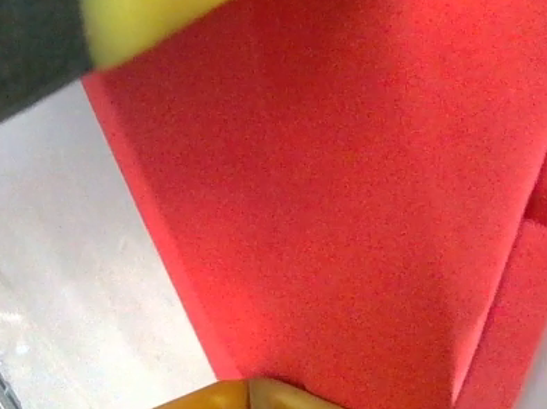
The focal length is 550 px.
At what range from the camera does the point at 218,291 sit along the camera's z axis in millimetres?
97

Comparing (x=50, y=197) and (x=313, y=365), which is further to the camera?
(x=50, y=197)

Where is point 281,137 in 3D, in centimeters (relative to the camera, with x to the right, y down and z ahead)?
(0.1, -0.9, 7.7)

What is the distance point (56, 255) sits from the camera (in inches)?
6.00

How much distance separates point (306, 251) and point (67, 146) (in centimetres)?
7.8

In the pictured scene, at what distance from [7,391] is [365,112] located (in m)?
0.227

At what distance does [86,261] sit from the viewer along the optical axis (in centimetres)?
13.8

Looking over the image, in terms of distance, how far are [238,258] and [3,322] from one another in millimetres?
157

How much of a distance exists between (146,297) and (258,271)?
1.69 inches

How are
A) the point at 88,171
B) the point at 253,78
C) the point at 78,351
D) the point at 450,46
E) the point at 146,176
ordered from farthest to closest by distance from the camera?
the point at 78,351
the point at 88,171
the point at 146,176
the point at 253,78
the point at 450,46

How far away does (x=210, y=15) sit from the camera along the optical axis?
8.2 cm

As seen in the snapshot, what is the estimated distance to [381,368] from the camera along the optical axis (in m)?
0.075

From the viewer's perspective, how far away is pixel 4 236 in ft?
0.593

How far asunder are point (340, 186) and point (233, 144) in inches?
0.81

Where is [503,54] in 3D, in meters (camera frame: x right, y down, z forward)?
(0.022, -0.015, 0.054)

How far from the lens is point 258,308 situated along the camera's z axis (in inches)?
3.54

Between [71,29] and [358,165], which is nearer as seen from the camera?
[71,29]

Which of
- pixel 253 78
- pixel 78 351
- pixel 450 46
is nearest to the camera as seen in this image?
pixel 450 46

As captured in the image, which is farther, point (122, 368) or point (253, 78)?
point (122, 368)

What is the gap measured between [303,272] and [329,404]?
20 mm

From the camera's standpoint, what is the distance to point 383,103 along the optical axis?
0.064m

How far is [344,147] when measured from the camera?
2.75 inches

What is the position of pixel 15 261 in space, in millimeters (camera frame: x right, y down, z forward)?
(-87, 19, 178)
